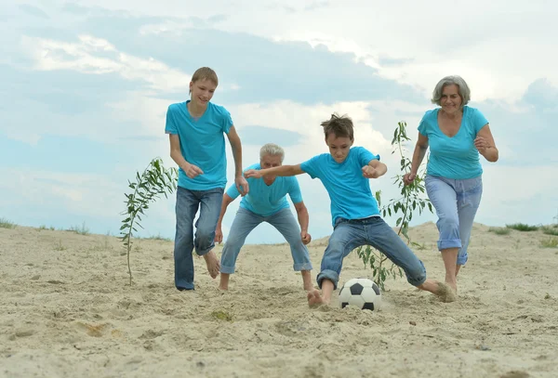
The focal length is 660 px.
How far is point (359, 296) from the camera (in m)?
5.598
